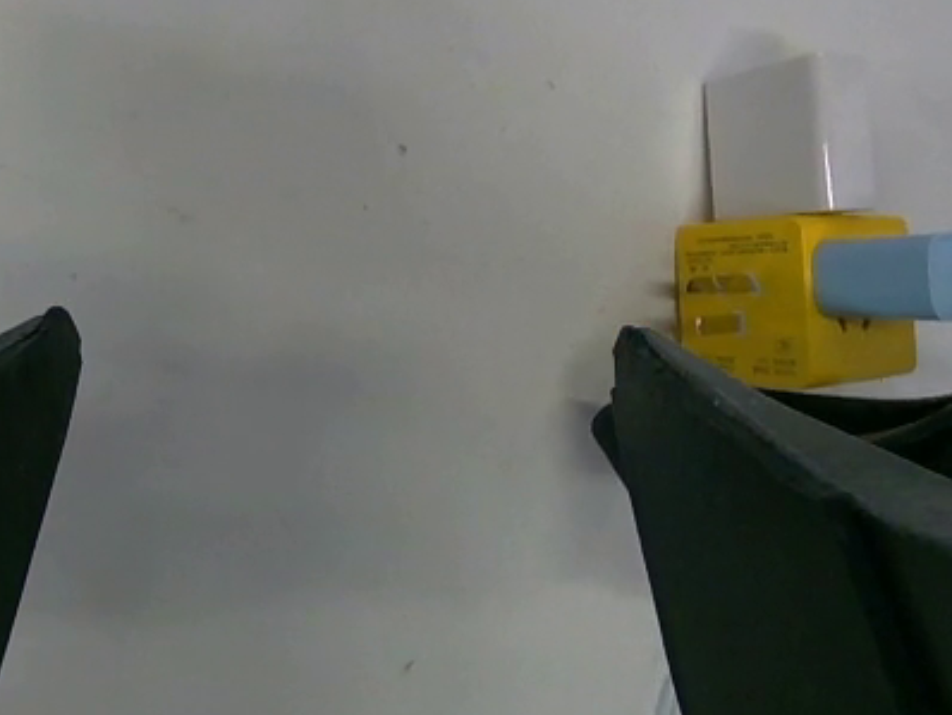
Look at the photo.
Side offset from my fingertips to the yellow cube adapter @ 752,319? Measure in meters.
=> right: 0.138 m
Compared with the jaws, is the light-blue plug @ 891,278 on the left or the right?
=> right
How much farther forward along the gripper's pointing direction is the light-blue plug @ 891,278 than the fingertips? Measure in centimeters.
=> 9.7 cm
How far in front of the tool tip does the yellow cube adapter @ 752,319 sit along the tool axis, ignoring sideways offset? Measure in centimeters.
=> 10.9 cm
